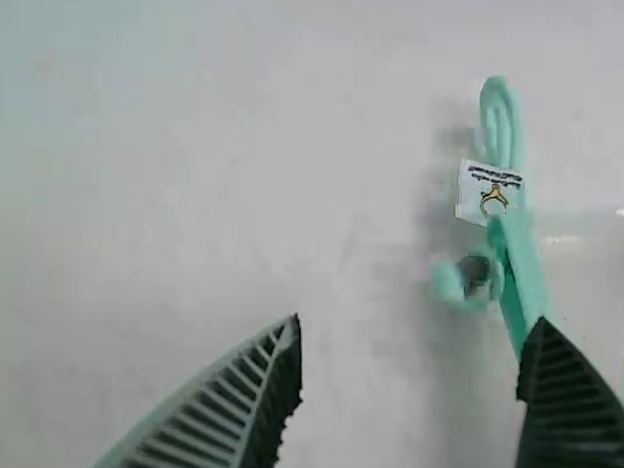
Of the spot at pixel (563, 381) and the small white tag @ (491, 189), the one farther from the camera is the small white tag @ (491, 189).
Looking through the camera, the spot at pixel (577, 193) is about 23.3 cm away.
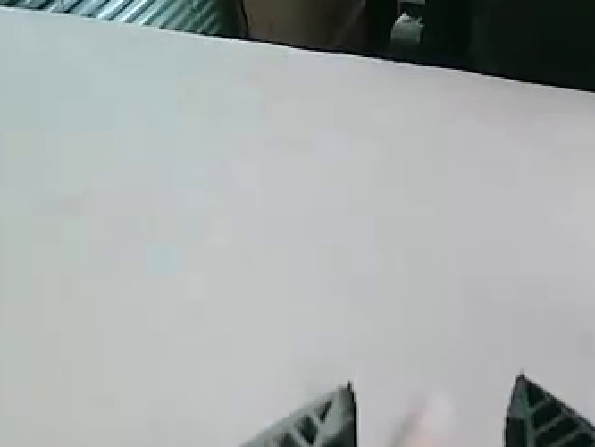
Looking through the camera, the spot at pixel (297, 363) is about 28.1 cm away.
